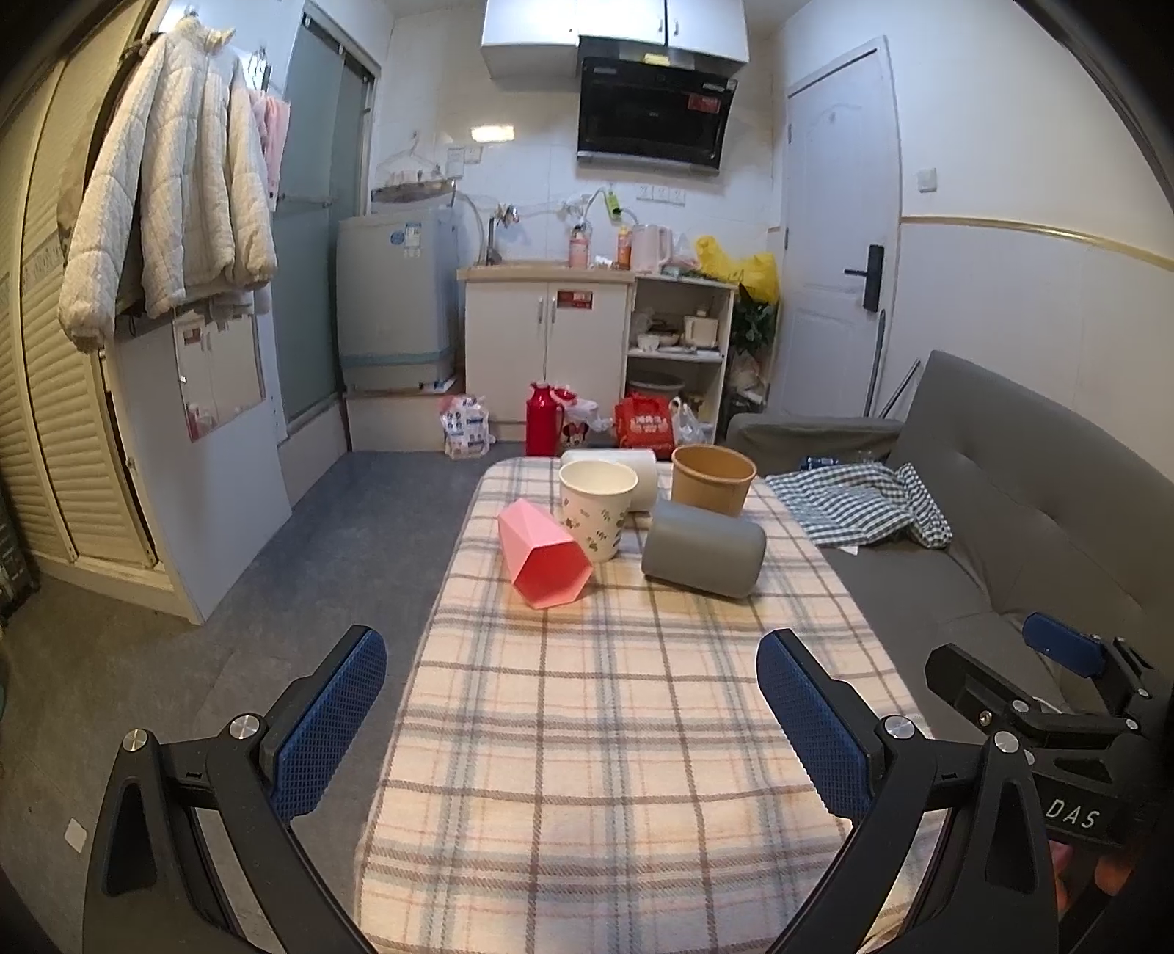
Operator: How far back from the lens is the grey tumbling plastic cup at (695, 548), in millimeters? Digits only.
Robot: 375
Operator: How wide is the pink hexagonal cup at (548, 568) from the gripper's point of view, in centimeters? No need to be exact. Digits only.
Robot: 6
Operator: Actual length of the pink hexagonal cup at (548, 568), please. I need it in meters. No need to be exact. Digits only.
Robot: 0.11
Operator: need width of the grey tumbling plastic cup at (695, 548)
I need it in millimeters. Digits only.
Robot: 69
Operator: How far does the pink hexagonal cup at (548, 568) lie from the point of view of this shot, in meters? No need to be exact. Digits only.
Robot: 0.36
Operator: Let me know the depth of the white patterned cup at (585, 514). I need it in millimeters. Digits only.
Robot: 410
